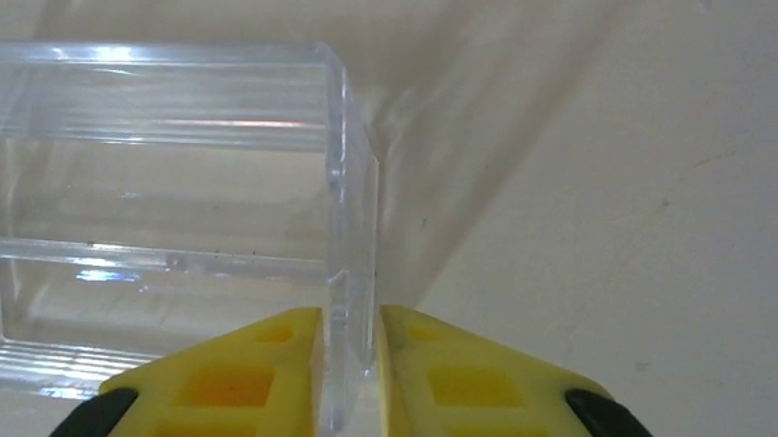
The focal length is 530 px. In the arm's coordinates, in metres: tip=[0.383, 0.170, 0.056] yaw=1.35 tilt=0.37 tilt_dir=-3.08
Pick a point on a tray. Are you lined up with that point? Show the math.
Tray: at (159, 99)
Spot straight below the gripper: (367, 263)
Offset right in the picture ≈ -0.052 m
Offset up in the picture ≈ 0.040 m
Picture right, in the arm's axes = (cos(yaw), sin(yaw)) = (cos(1.35), sin(1.35)) = (0.219, 0.976)
Picture up, in the arm's axes = (-sin(yaw), cos(yaw)) = (-0.976, 0.219)
Move = offset right * picture right + offset up * picture up = -0.052 * (0.219, 0.976) + 0.040 * (-0.976, 0.219) = (-0.050, -0.042) m
New position = tip + move = (0.383, 0.170) + (-0.050, -0.042) = (0.333, 0.128) m
Length of the move = sqrt((-0.050)^2 + (-0.042)^2) = 0.065 m
Lined up (within 0.02 m)? 0.065 >= 0.02, so no
